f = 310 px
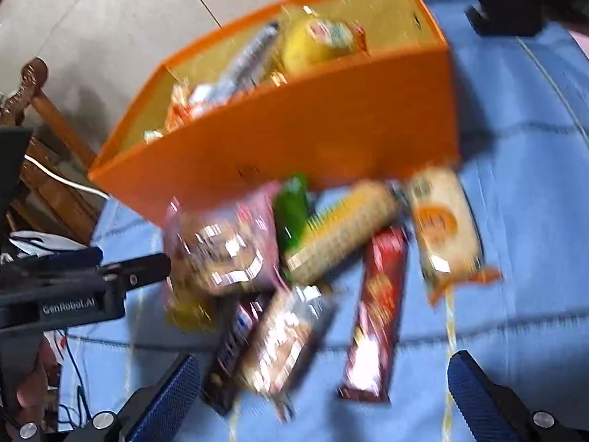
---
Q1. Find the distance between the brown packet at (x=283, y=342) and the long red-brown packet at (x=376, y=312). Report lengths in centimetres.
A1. 6.4

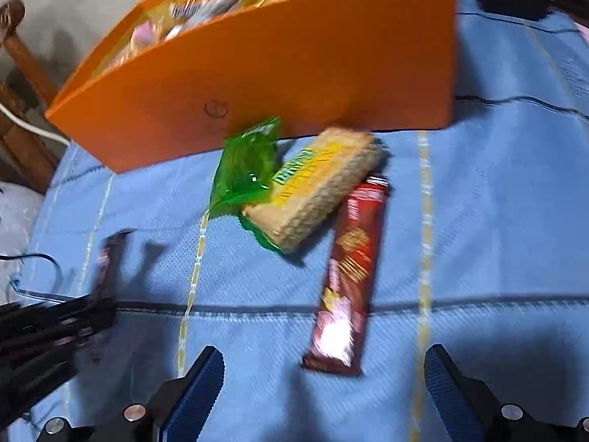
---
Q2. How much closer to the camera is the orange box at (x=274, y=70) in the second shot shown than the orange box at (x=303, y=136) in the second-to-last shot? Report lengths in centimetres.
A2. 4.4

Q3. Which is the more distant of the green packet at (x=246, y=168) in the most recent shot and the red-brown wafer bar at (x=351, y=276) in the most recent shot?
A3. green packet

